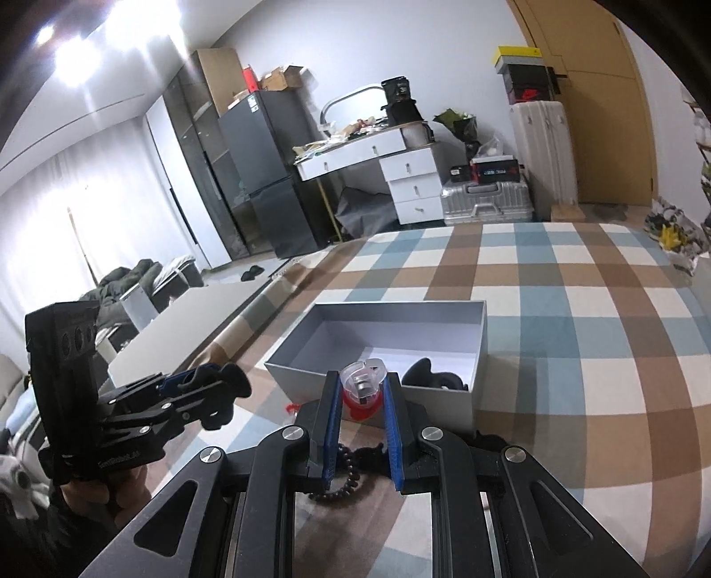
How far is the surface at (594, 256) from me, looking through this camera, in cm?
30.3
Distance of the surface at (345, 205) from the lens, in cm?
199.6
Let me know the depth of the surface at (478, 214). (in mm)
1250
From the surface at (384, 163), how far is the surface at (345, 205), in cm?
55.9
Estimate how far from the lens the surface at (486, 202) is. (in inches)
47.0
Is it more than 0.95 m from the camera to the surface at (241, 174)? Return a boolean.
True
